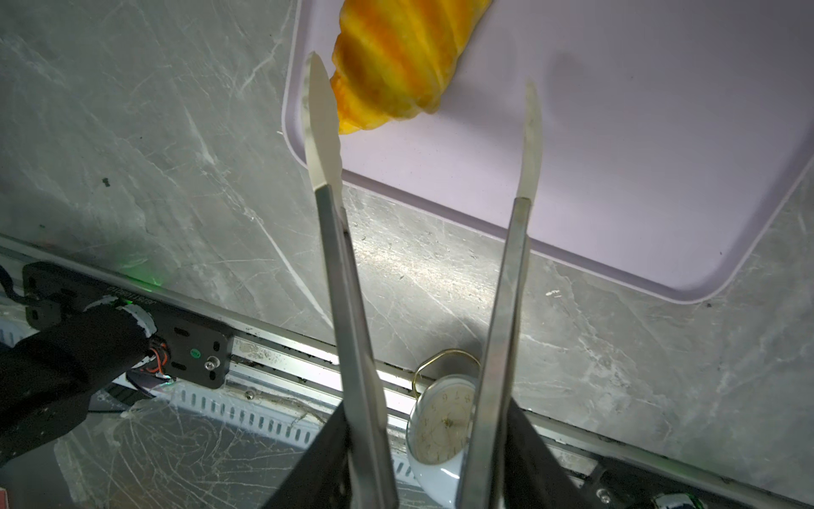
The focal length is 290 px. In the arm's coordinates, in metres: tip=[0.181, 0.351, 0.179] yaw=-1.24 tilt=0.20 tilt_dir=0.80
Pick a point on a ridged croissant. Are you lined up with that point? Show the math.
Ridged croissant: at (397, 57)
Spot straight below the gripper: (439, 249)
Gap right in the image ≈ -0.025 m
Gap up in the image ≈ 0.126 m
Image right, in the arm's axes = (cos(yaw), sin(yaw)) = (cos(-1.24), sin(-1.24)) = (0.325, -0.946)
Image up, in the arm's axes = (-sin(yaw), cos(yaw)) = (0.946, 0.325)
Move = gap right × image right + gap up × image up = -0.025 × (0.325, -0.946) + 0.126 × (0.946, 0.325) = (0.111, 0.065) m
Goal = tip + move = (0.181, 0.351) + (0.111, 0.065) = (0.292, 0.416) m
Length of the move = √(0.111² + 0.065²) = 0.129 m
Lined up (within 0.02 m)? 0.129 ≥ 0.02, so no
